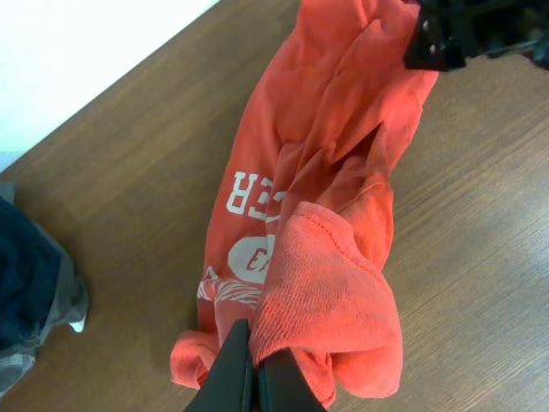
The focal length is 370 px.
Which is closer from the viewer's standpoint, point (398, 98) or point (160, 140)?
point (398, 98)

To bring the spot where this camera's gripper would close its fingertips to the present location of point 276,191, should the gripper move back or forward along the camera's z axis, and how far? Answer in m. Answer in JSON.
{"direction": "forward", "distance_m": 0.327}

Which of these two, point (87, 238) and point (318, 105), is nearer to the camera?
point (318, 105)

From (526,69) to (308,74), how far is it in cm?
26.1

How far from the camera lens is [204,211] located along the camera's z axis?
1.533 ft

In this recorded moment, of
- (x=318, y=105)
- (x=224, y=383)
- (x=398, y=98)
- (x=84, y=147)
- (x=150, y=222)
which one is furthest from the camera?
(x=84, y=147)

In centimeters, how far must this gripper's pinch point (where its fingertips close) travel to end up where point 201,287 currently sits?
35.1

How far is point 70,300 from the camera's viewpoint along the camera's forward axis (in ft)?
1.426

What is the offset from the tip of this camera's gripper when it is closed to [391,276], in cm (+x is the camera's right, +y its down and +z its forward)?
(13.5, 4.5, 32.6)

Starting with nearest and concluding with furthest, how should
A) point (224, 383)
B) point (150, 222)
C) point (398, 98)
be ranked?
point (224, 383)
point (398, 98)
point (150, 222)

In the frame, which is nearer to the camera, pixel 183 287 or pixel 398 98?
pixel 398 98

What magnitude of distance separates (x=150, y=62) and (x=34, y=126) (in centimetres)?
18.4

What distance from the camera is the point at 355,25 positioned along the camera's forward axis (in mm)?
443

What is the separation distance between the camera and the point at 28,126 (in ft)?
1.613

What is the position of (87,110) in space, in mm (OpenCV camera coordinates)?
(-271, -138, 524)

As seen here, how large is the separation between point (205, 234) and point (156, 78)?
23.9 cm

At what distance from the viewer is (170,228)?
468mm

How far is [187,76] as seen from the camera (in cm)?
51.4

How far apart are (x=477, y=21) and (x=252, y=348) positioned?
1.057ft

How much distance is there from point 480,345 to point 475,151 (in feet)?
0.702

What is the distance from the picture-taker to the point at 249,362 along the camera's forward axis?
0.232 feet

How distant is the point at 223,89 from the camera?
0.502 m

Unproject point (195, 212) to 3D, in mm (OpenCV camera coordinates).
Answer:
(-102, 8, 469)

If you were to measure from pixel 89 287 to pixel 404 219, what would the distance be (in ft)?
1.305

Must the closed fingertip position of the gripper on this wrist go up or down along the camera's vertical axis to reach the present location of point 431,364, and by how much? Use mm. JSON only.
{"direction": "down", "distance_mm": 133}

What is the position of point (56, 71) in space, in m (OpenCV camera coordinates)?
(-0.276, -0.170, 0.456)

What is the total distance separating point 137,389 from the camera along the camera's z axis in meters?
0.430
